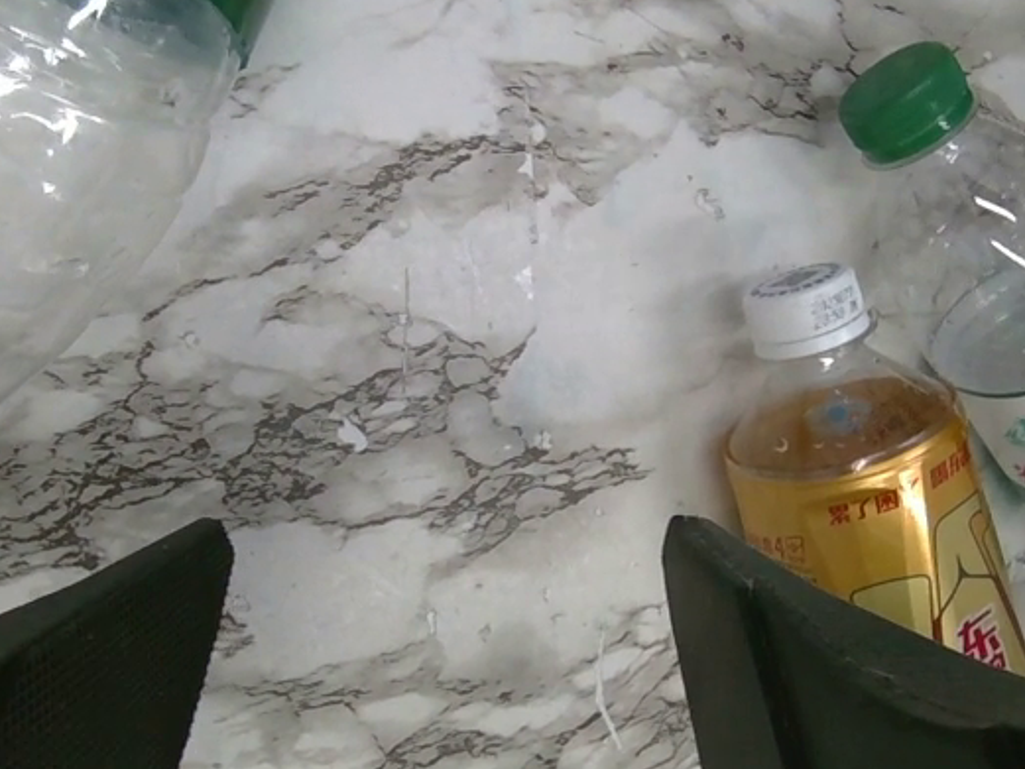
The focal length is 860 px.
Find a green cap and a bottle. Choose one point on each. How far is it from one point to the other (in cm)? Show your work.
Green cap: pixel (909, 103), depth ≈ 22.9 cm
Bottle: pixel (850, 469), depth ≈ 21.7 cm
Gap in the image plane ≈ 10.1 cm
Depth gap = 22.9 − 21.7 = 1.2 cm
Total distance = √(gap in the image plane² + depth gap²) = √(10.1² + 1.2²) = 10.2 cm
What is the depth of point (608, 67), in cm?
23.7
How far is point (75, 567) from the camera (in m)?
0.196
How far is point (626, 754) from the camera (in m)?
0.270
